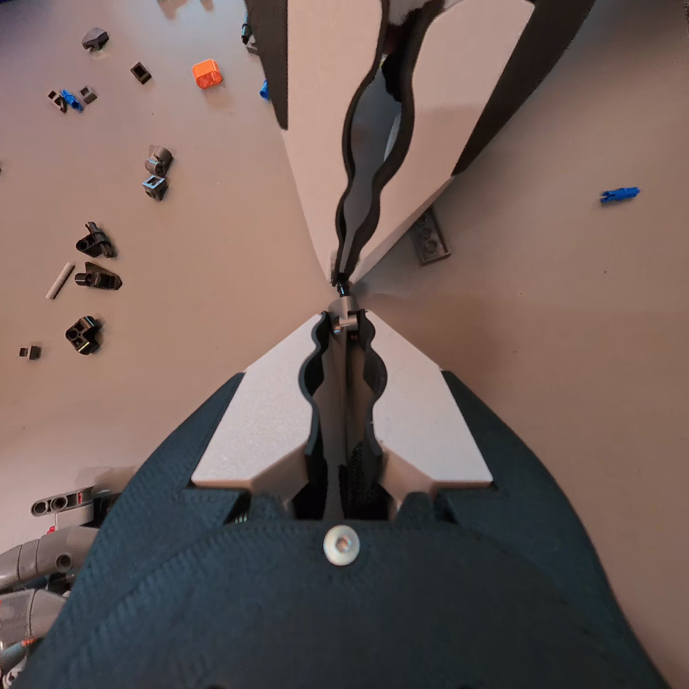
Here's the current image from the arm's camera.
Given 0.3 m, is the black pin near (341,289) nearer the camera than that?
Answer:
Yes.
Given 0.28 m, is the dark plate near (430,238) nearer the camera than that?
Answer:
Yes.
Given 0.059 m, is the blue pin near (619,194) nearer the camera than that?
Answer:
No.
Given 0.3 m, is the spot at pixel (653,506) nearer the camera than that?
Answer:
Yes.
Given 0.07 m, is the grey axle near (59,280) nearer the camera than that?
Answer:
No.
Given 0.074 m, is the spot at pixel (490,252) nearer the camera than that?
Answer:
No.
